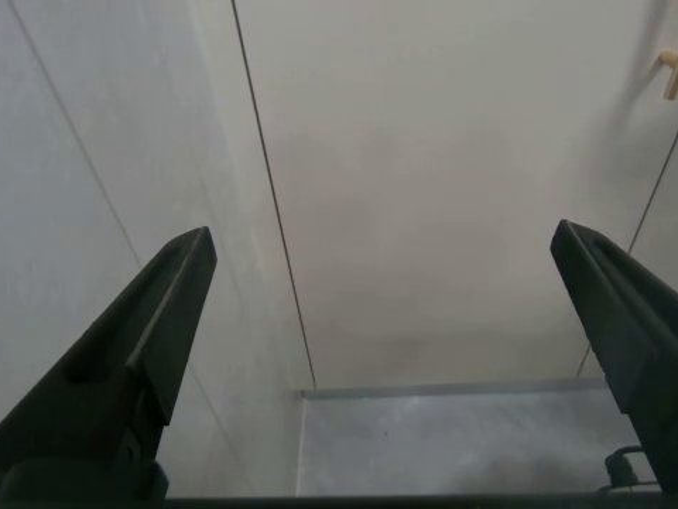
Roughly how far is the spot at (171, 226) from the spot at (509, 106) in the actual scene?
Around 30.7 cm, point to point.
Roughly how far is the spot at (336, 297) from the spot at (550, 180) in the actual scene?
Around 27.8 cm, point to point.
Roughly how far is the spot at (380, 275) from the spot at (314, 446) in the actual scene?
Around 35.3 cm, point to point.
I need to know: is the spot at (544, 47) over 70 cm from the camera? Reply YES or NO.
NO
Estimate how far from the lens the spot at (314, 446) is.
The depth is 74.2 cm.
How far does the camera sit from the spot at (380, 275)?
The spot at (380, 275) sits about 55.3 cm away.
